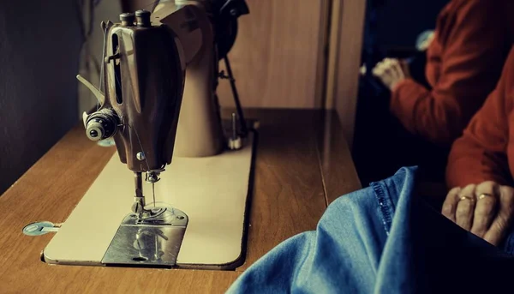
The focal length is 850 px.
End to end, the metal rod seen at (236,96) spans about 100 mm.
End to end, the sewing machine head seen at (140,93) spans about 144 mm.
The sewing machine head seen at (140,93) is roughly 67 mm across.
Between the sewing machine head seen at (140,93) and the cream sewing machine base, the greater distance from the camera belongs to the cream sewing machine base.
